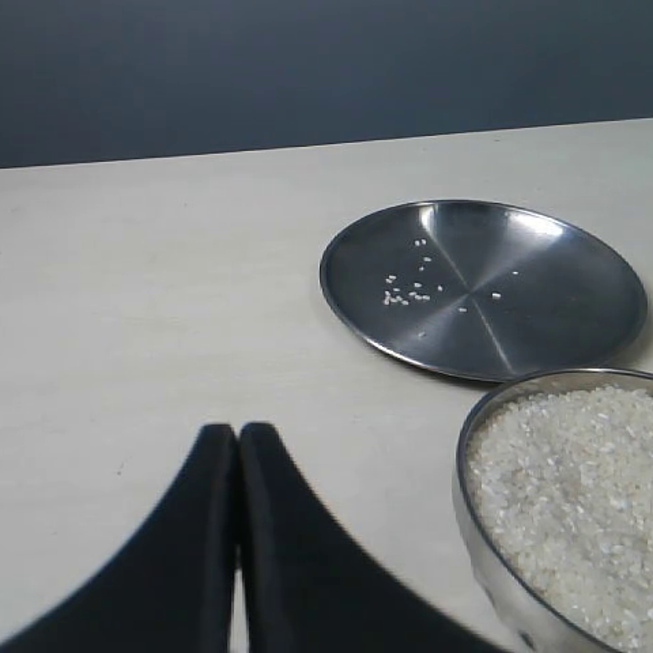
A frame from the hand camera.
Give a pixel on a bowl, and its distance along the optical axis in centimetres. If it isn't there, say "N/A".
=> (472,523), 23.7 cm
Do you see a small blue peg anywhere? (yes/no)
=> no
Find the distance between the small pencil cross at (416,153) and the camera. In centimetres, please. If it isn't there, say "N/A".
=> N/A
